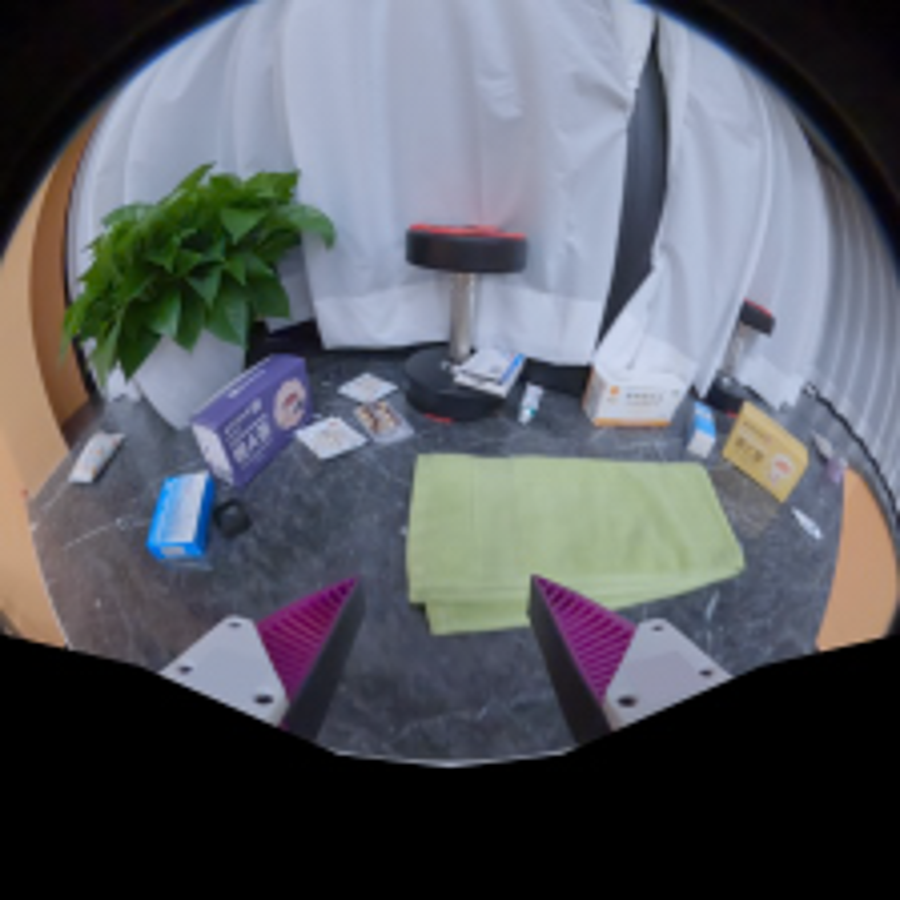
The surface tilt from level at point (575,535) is 2°.
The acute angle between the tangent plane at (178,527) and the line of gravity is 89°.
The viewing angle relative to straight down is 50°.
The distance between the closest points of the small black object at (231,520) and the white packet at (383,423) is 0.199 m.
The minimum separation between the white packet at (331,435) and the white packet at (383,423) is 0.019 m.
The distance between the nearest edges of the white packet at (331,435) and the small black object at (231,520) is 0.124 m.
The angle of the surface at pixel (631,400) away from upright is 2°.
